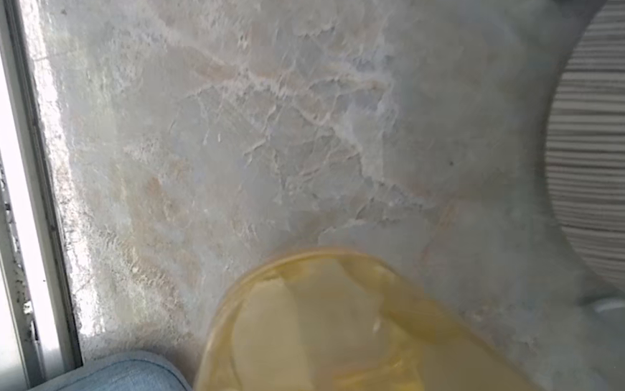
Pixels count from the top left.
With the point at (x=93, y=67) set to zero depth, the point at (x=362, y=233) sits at 3.2 centimetres.
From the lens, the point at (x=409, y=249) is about 20.8 centimetres away.
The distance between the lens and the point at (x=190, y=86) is 18.1 centimetres.
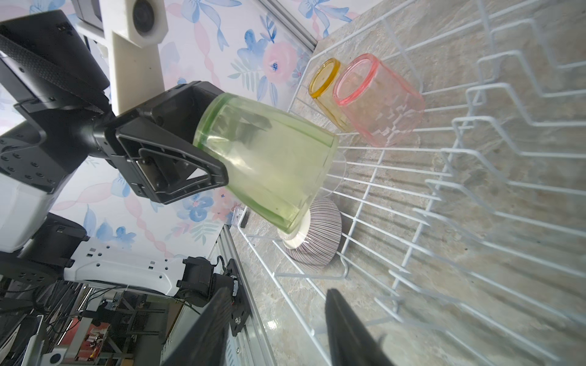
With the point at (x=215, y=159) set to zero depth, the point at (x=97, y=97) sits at 5.9 centimetres.
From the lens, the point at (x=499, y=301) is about 16.7 centimetres away.
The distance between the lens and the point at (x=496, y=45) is 23.9 centimetres.
